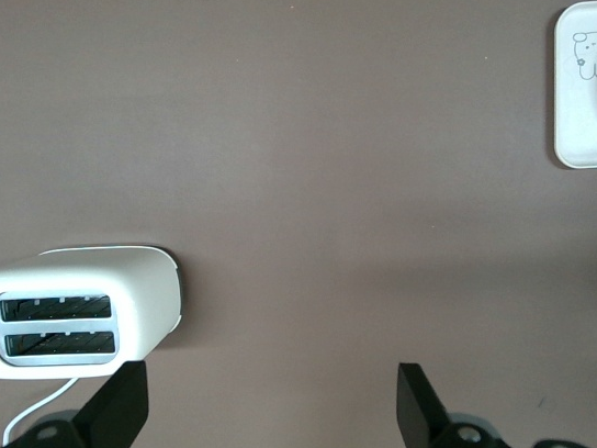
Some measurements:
**Question:** Let me know the depth of pixel [314, 437].
**Answer:** 0.650 metres

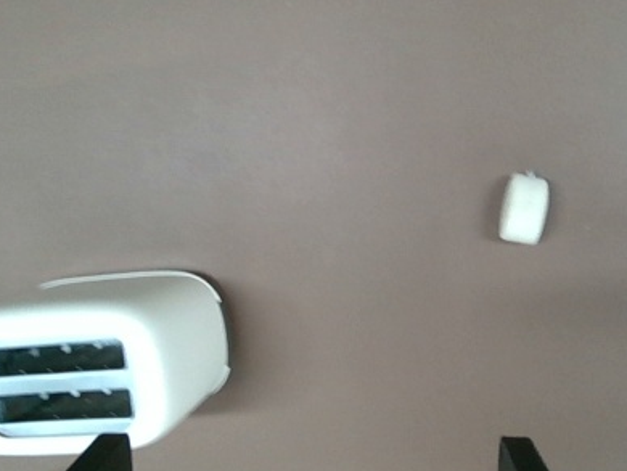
**Question:** Let me know the depth of pixel [547, 447].
**Answer:** 0.616 metres

